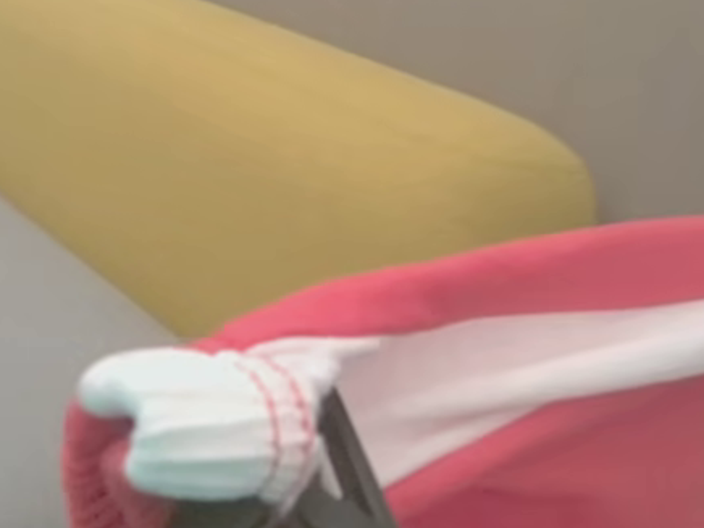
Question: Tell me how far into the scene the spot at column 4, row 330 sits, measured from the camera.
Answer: 0.754 m

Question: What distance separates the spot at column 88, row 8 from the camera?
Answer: 1.151 m

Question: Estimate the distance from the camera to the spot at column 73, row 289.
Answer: 0.908 m

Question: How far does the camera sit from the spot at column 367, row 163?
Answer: 0.803 m

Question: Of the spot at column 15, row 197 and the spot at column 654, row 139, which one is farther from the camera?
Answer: The spot at column 15, row 197

